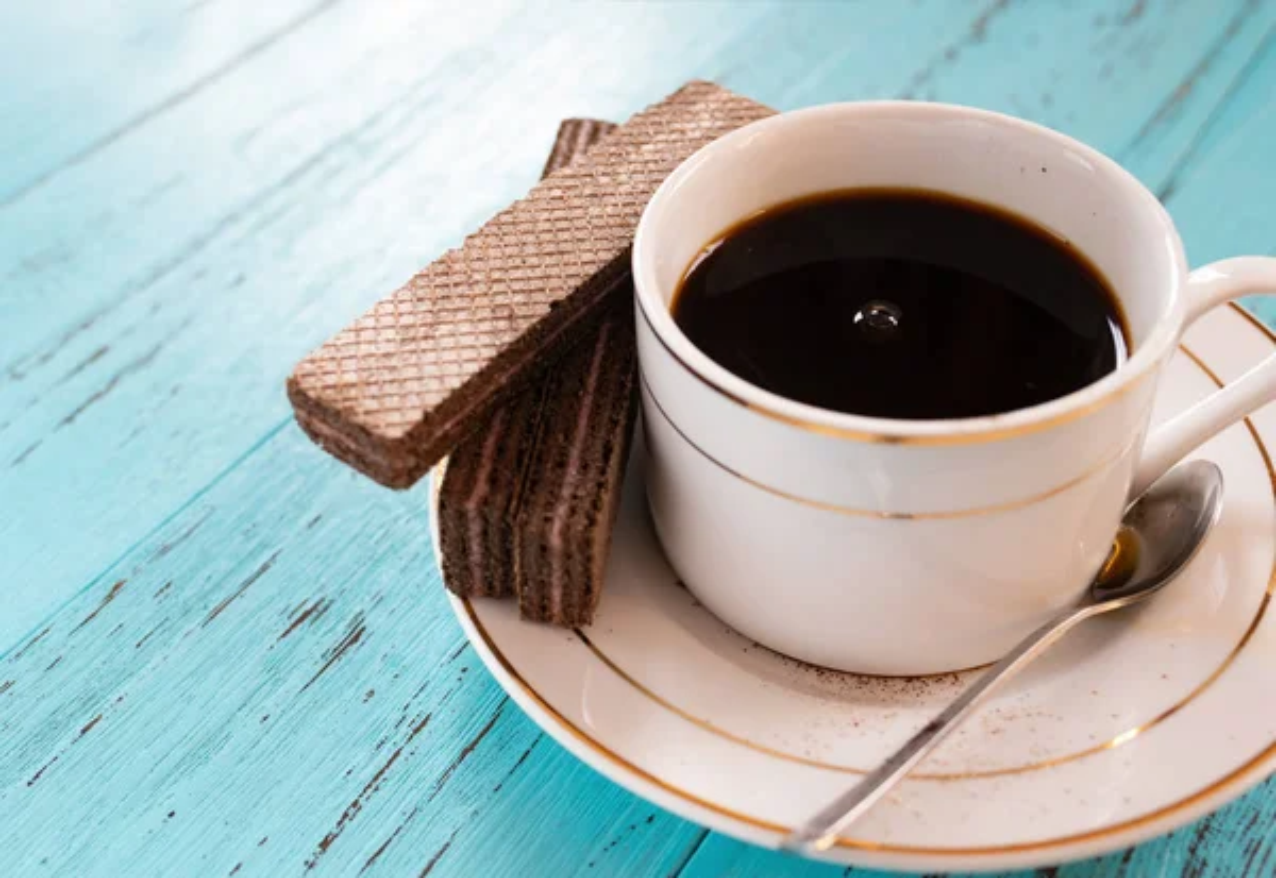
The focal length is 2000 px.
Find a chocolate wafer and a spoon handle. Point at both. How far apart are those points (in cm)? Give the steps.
Chocolate wafer: pixel (498, 456), depth ≈ 35.0 cm
Spoon handle: pixel (928, 738), depth ≈ 32.8 cm
Gap in the image plane ≈ 8.5 cm
Depth gap = 35.0 - 32.8 = 2.2 cm
Total distance = sqrt(gap in the image plane^2 + depth gap^2) = sqrt(8.5^2 + 2.2^2) = 8.8 cm
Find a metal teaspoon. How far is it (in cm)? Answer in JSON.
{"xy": [1111, 589], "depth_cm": 35.9}
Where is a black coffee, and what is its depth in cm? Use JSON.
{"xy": [902, 305], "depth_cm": 36.5}
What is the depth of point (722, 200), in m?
0.37
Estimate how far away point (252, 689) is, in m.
0.38
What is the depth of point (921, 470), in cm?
31.2
